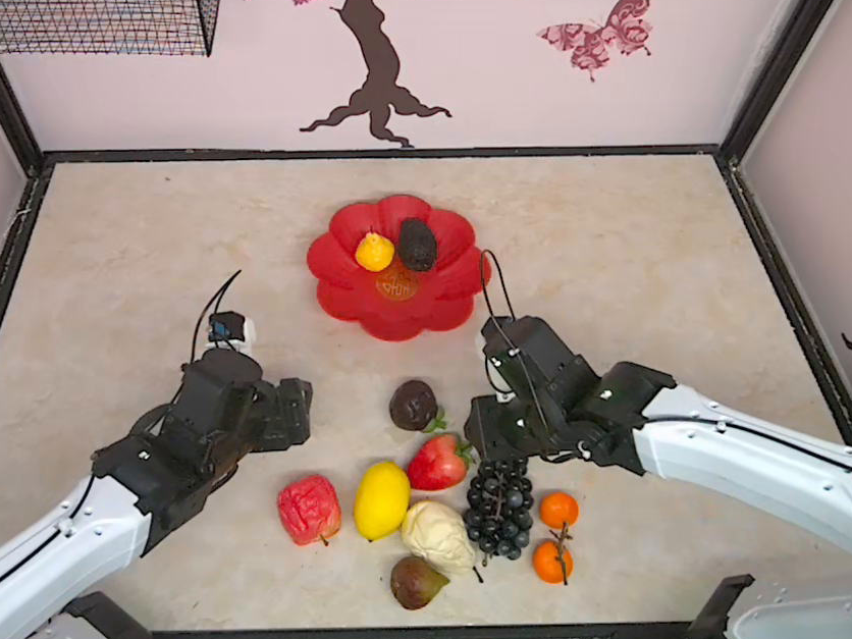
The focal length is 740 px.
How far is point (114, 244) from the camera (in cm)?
113.0
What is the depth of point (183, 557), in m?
0.833
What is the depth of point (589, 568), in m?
0.821
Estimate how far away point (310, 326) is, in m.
1.022
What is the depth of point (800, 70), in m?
1.113
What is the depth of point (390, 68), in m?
1.168
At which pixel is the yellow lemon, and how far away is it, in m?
(383, 492), 0.832 m
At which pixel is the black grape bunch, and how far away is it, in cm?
(500, 497), 84.3 cm
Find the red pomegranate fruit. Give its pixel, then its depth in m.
(311, 509), 0.808 m
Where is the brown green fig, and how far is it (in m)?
(415, 583), 0.773 m
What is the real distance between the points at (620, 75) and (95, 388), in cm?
91.5
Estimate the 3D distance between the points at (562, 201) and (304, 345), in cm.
48.2
